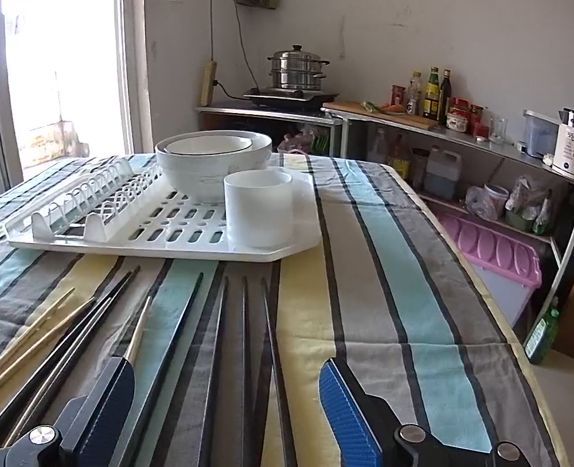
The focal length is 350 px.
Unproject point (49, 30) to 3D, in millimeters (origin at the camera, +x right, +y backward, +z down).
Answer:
(-1396, -1584, -1359)

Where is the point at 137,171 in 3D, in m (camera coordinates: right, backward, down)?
(-0.256, -0.573, -0.114)

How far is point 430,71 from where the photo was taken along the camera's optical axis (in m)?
1.477

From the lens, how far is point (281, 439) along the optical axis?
174mm

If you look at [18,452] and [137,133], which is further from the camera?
[137,133]

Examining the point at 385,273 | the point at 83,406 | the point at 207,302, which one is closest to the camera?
the point at 83,406

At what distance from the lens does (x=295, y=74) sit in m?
1.509

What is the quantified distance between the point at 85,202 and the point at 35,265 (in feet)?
0.466

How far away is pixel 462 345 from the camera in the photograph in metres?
0.253

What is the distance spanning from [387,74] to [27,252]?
170.8 centimetres

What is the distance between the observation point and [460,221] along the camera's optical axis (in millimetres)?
1480

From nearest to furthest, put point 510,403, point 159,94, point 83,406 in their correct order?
point 83,406, point 510,403, point 159,94

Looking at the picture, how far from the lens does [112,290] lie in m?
0.278

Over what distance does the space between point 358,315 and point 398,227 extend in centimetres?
19.5

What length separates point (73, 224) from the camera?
0.382 metres

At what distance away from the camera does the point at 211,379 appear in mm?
206

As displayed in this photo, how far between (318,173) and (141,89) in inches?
45.82

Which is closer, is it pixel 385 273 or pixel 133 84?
pixel 385 273

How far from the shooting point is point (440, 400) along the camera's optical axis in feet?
0.669

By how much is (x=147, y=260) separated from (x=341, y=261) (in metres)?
0.193

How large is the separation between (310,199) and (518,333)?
1.337 meters

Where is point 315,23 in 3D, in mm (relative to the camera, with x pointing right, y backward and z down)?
(199, -1658, -1123)

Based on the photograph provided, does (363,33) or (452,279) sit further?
(363,33)
